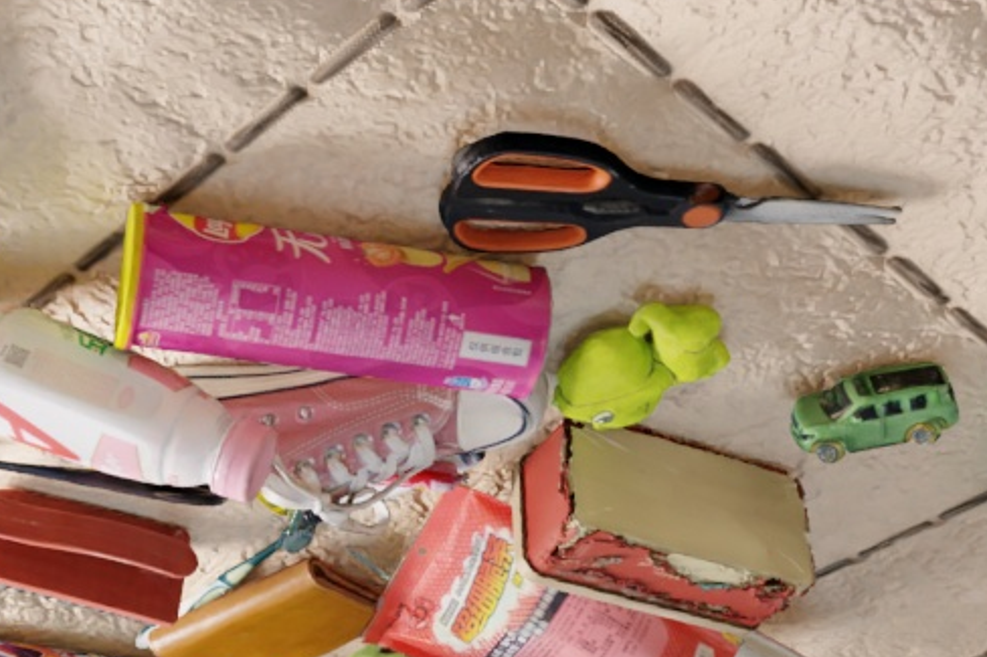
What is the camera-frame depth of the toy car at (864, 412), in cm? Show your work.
Edge pixels: (790, 430), (956, 396)
Physical span across the view ≈ 9.3 cm
Span in pixels = √((956 − 790)² + (430 − 396)²) = 169 px
Focal length ≈ 1860 px
Distance = focal length × physical span / span in pixels = 1860 × 9.3 / 169 = 102.4 cm
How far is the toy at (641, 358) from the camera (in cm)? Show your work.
Edge pixels: (555, 408), (722, 321)
Physical span across the view ≈ 10.1 cm
Span in pixels = √((722 − 555)² + (408 − 321)²) = 188 px
Distance = focal length × physical span / span in pixels = 1860 × 10.1 / 188 = 99.9 cm
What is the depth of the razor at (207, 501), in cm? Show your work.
Edge pixels: (85, 484), (317, 530)
Physical span across the view ≈ 13.8 cm
Span in pixels = √((317 − 85)² + (530 − 484)²) = 237 px
Distance = focal length × physical span / span in pixels = 1860 × 13.8 / 237 = 108.3 cm
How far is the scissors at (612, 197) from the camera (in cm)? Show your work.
Edge pixels: (439, 208), (901, 211)
Physical span across the view ≈ 22.8 cm
Span in pixels = √((901 − 439)² + (211 − 208)²) = 462 px
Distance = focal length × physical span / span in pixels = 1860 × 22.8 / 462 = 91.8 cm
